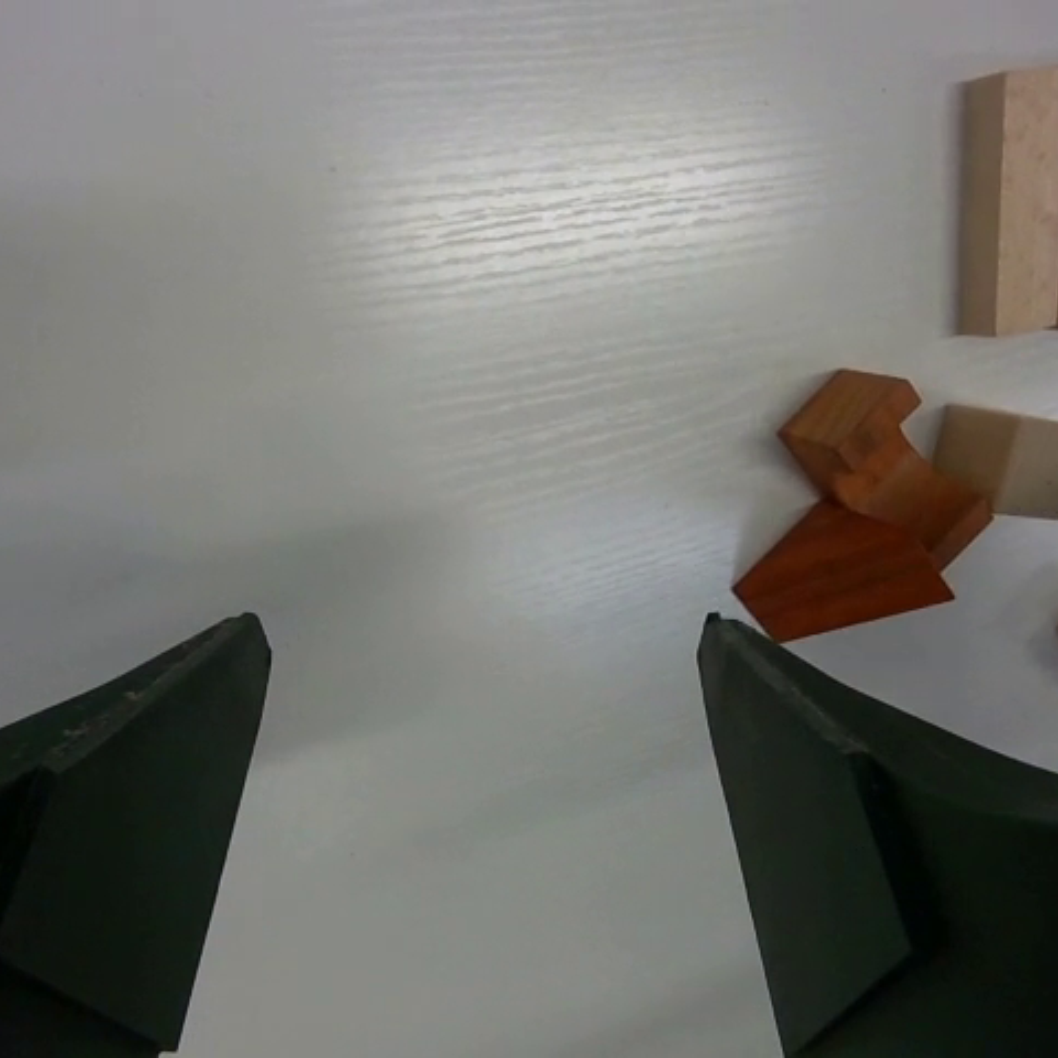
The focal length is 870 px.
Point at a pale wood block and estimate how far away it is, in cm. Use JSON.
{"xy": [1021, 109], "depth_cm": 24.6}
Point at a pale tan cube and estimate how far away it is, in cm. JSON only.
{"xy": [1021, 461], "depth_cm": 26.1}
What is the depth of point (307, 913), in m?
0.26
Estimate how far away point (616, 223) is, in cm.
23.3
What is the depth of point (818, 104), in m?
0.24
